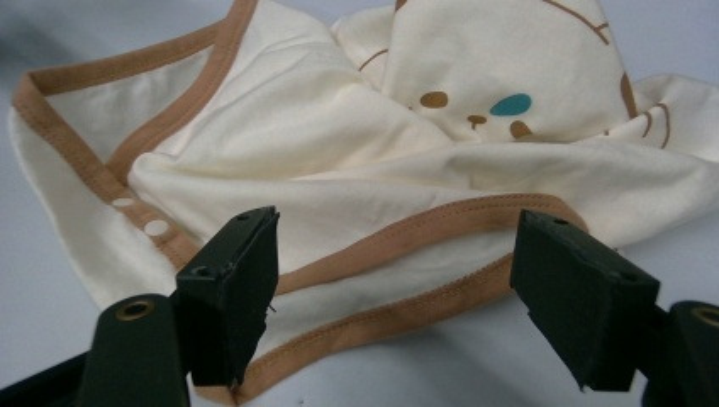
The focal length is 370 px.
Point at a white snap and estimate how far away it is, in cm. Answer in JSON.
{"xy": [156, 228], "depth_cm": 16.0}
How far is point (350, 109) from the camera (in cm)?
15.0
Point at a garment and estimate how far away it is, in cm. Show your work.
Position in the image: (407, 122)
Edge pixels: (73, 262), (612, 44)
Size in pixels = √((612 - 73)² + (262 - 44)²) = 581 px
Real size ≈ 23.7 cm
Distance = focal length × real size / size in pixels = 370 × 23.7 / 581 = 15.1 cm
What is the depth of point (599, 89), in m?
0.140
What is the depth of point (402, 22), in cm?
15.0
